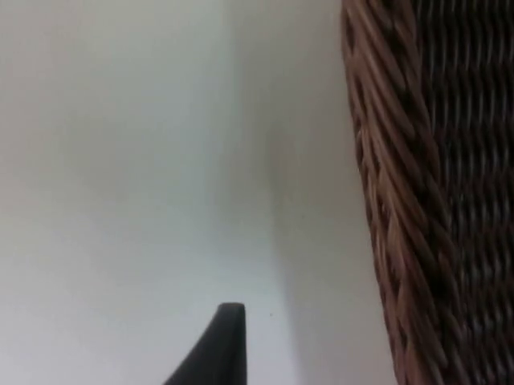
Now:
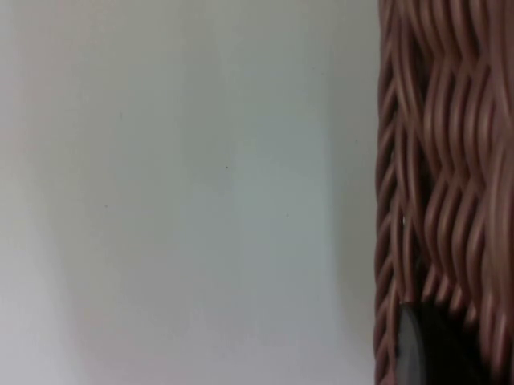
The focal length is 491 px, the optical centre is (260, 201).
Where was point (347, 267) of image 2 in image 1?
out of view
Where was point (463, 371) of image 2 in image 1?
on the gripper
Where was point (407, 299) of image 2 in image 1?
moved
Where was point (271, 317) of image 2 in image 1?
out of view
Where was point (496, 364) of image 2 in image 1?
on the gripper
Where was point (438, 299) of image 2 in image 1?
moved
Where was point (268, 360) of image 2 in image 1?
out of view
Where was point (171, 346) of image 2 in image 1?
out of view
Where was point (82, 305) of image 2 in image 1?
out of view
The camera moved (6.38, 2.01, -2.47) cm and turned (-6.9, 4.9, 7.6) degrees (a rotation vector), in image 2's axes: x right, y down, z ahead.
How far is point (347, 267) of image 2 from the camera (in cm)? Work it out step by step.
Same point in image 1: out of view, so can't triangulate
Estimated depth: about 29.0 cm
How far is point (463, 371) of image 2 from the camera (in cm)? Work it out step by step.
Same point in image 1: it moves with the camera, so can't triangulate
Estimated depth: about 10.9 cm
